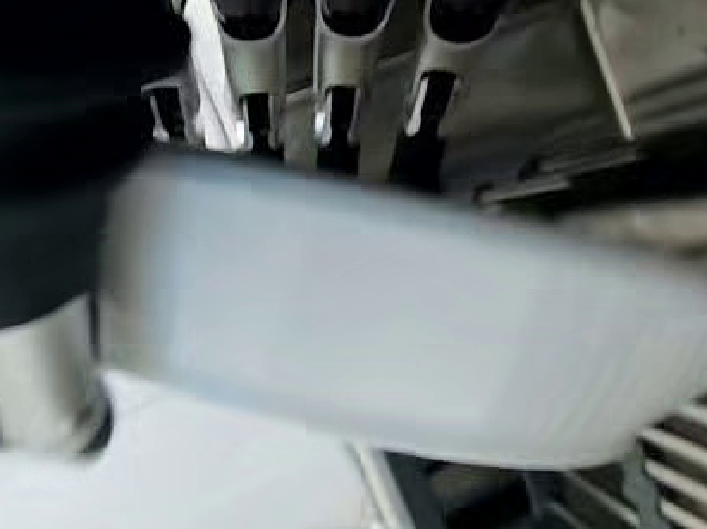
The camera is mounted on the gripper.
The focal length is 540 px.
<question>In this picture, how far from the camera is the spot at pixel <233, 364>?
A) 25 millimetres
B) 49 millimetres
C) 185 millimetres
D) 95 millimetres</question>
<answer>D)</answer>
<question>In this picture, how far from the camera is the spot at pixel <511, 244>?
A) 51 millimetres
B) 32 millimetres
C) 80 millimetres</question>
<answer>C)</answer>
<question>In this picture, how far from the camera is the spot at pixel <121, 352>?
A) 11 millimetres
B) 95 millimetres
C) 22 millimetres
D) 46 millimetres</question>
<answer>B)</answer>
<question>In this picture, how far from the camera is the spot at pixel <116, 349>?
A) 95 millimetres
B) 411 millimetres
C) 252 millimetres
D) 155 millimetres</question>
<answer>A)</answer>
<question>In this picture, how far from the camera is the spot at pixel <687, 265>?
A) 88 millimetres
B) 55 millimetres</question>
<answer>A)</answer>
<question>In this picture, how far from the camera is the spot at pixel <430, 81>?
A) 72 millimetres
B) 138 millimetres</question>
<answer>B)</answer>
